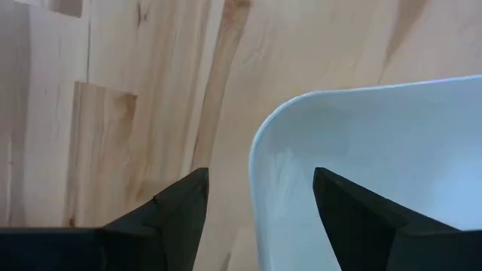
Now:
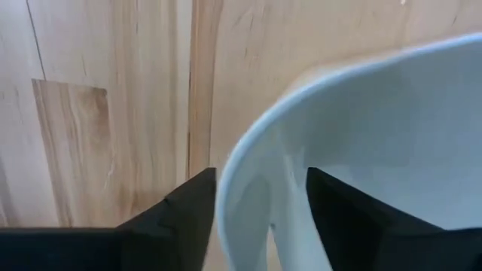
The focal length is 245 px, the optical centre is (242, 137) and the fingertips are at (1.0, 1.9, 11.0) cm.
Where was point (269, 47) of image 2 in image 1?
[265, 81]
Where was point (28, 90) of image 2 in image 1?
[70, 90]
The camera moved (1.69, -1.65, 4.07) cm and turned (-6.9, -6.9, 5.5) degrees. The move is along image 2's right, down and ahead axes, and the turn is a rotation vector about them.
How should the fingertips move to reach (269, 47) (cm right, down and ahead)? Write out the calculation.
In image 1: (265, 81)
Lens distortion: small
Corrected for the turn = (265, 81) rotated by (6.9, 6.9, -5.5) degrees = (289, 44)
Shift in x = 289 - 269 = 20 px
Pixels from centre = 289 - 242 = 47 px
Depth = (focal length * move right - pixels from centre * move ahead) / shift = (245 * 1.69 - 47 * 4.07) / 20 = (414.05 - 191.29) / 20 = 222.76 / 20 = 11.1 cm
Right of the camera = (x - centre x) * depth / focal length = (269 - 242) * 11.1 / 245 = 1.2 cm
Down from the camera = (y - centre y) * depth / focal length = (47 - 137) * 11.1 / 245 = -4.1 cm
From the fingertips = (right, down, depth) - fingertips = (1.2, -4.1, 11.1) - (1.0, 1.9, 11.0) = (0.2, -6.0, 0.1) cm
Would closing now pinch that exact spot? no
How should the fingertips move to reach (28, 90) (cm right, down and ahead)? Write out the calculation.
In image 1: (70, 90)
Lens distortion: small
Corrected for the turn = (70, 90) rotated by (6.9, 6.9, -5.5) degrees = (102, 78)
Shift in x = 102 - 28 = 74 px
Pixels from centre = 102 - 242 = -140 px
Depth = (focal length * move right - pixels from centre * move ahead) / shift = (245 * 1.69 - (-140) * 4.07) / 74 = (414.05 - (-569.8)) / 74 = 983.85 / 74 = 13.3 cm
Right of the camera ~ -11.8 cm
Down from the camera ~ -2.6 cm
From the fingertips = (right, down, depth) - fingertips = (-11.8, -2.6, 13.3) - (1.0, 1.9, 11.0) = (-12.8, -4.5, 2.3) cm
Would closing now pinch that exact spot? no
